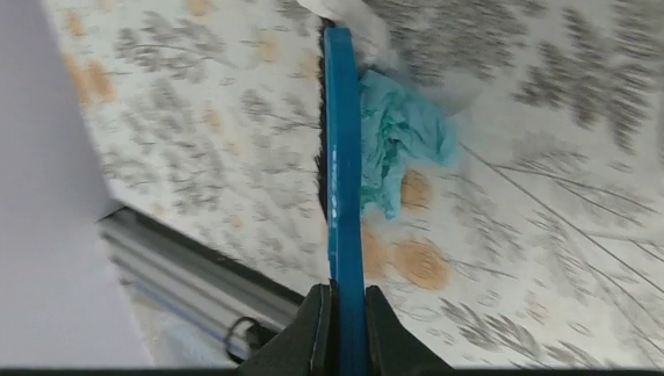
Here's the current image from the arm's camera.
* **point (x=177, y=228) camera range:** 38.3 centimeters
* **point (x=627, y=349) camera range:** 18.0 centimeters
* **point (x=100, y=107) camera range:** 37.4 centimeters
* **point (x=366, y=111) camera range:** 18.9 centimeters
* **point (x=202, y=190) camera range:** 33.3 centimeters
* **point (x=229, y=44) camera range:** 25.3 centimeters
